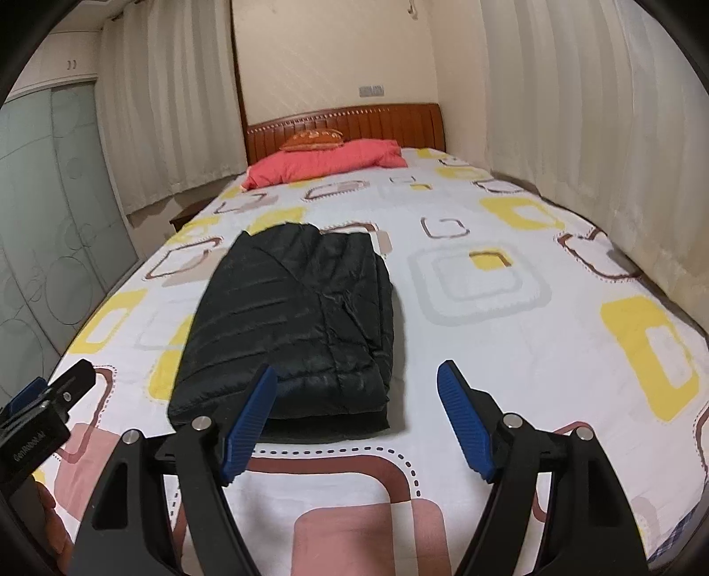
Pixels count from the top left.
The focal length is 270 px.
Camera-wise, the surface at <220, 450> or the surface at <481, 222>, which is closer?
surface at <220, 450>
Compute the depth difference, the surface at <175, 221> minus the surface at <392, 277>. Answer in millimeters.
1127
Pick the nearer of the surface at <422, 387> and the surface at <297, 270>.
surface at <422, 387>
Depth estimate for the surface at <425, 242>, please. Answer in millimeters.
601
